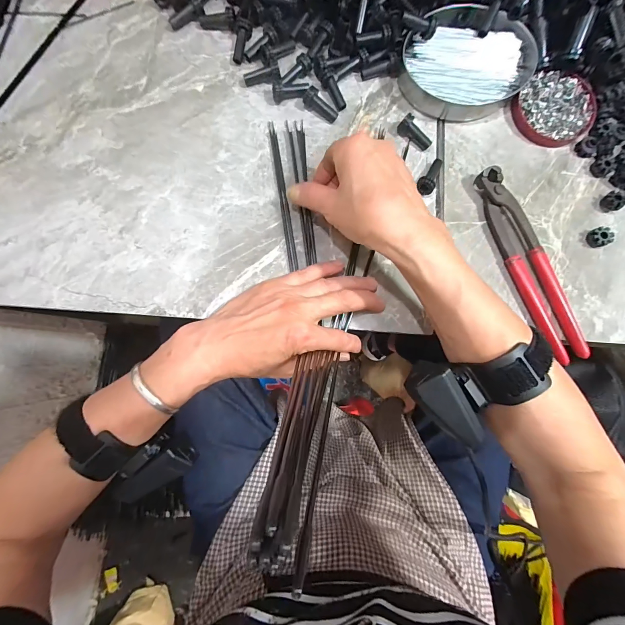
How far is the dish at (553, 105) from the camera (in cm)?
33.4
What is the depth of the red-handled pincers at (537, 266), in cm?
30.9
